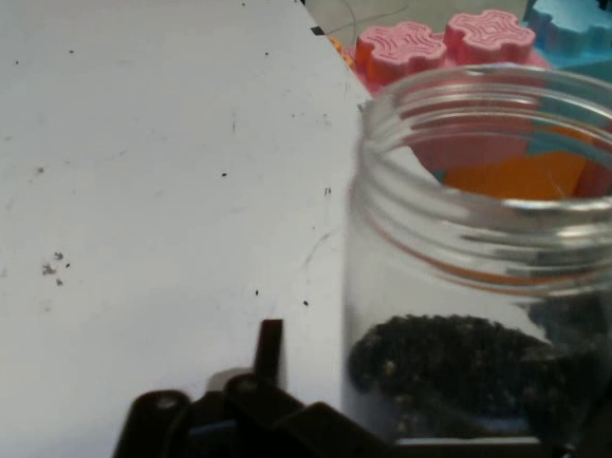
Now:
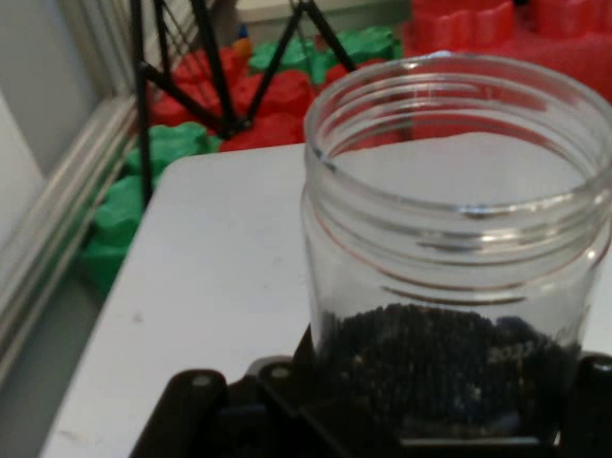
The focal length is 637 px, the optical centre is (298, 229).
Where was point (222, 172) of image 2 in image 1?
out of view
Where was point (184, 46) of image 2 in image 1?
out of view
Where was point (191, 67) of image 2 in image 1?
out of view
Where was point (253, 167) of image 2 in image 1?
out of view
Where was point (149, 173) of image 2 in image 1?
out of view
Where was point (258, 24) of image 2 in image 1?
out of view
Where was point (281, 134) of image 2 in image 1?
out of view
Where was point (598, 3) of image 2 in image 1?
out of view
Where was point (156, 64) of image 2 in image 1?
out of view
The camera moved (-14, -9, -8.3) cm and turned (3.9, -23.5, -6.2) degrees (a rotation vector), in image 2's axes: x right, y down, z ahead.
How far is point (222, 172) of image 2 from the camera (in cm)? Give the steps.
Match in image 1: out of view, so can't triangulate
Depth by eye ≈ 80.1 cm
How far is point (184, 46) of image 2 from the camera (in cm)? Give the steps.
Match in image 1: out of view, so can't triangulate
Depth by eye ≈ 130.6 cm
